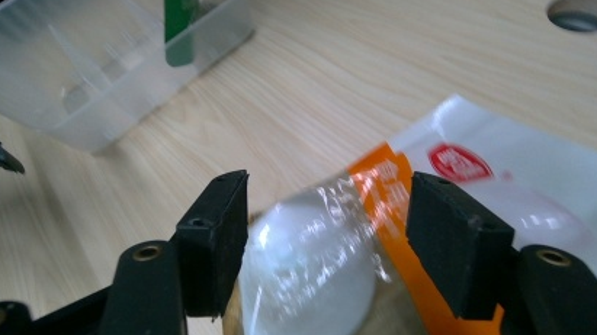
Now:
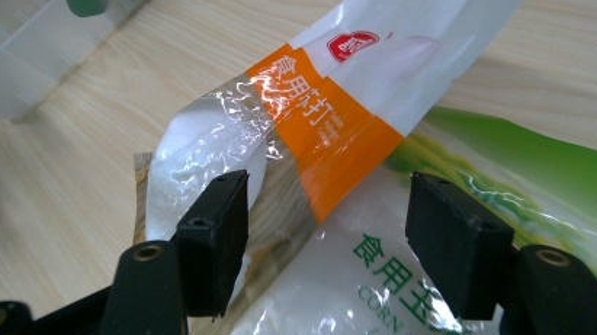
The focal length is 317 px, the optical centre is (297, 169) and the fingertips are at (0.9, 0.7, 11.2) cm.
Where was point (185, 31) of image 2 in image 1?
[269, 93]
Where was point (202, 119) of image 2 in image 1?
[303, 214]
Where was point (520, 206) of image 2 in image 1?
out of view
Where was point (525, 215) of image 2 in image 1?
out of view
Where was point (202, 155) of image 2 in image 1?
[302, 253]
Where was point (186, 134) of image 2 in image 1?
[287, 227]
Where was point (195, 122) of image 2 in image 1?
[296, 216]
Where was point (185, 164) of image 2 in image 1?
[285, 259]
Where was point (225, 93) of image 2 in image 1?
[328, 190]
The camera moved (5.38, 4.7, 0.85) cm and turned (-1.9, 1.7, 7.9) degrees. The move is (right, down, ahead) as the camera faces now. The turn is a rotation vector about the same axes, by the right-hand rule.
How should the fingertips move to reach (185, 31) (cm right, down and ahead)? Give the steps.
In image 1: (269, 93)
Lens distortion: small
With the camera's turn undone = (269, 93) rotated by (1.9, -1.7, -7.9) degrees = (248, 87)
Parallax in x = 248 - 185 = 63 px
Pixels from centre = 248 - 297 = -49 px
Depth = (focal length · move right - pixels from centre · move ahead) / parallax = (317 · 5.38 - (-49) · 0.85) / 63 = (1705.46 - (-41.65)) / 63 = 1747.11 / 63 = 27.7 cm
Right of the camera ≈ -9.9 cm
Down from the camera ≈ -12.3 cm
From the fingertips = (right, down, depth) - fingertips = (-9.9, -12.3, 27.7) - (0.9, 0.7, 11.2) = (-10.8, -13.0, 16.5) cm
Would closing now pinch that exact spot? no
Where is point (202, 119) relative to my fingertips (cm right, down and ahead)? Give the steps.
In image 1: (303, 214)
Lens distortion: small
With the camera's turn undone = (303, 214) rotated by (1.9, -1.7, -7.9) degrees = (299, 203)
Parallax in x = 299 - 202 = 97 px
Pixels from centre = 299 - 297 = 2 px
Depth = (focal length · move right - pixels from centre · move ahead) / parallax = (317 · 5.38 - 2 · 0.85) / 97 = (1705.46 - 1.7) / 97 = 1703.76 / 97 = 17.6 cm
Right of the camera = (x - centre x) · depth / focal length = (202 - 297) · 17.6 / 317 = -5.3 cm
Down from the camera = (y - centre y) · depth / focal length = (119 - 169) · 17.6 / 317 = -2.8 cm
From the fingertips = (right, down, depth) - fingertips = (-5.3, -2.8, 17.6) - (0.9, 0.7, 11.2) = (-6.2, -3.5, 6.4) cm
Would closing now pinch that exact spot? no
